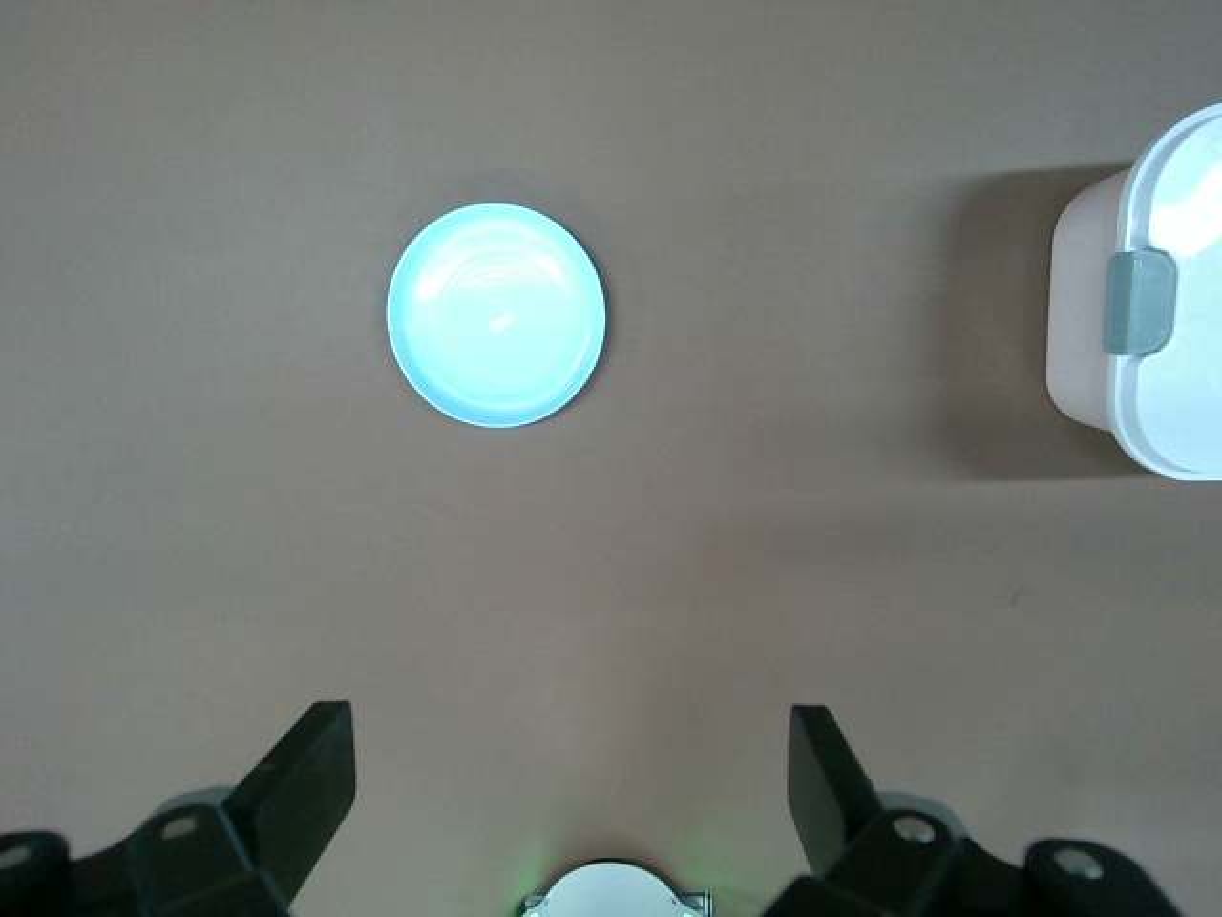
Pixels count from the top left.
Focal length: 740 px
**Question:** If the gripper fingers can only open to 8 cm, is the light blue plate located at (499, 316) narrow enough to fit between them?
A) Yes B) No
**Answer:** B

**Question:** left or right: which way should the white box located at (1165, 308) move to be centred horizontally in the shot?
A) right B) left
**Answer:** B

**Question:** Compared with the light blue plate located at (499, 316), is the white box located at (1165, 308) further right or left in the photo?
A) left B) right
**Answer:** B

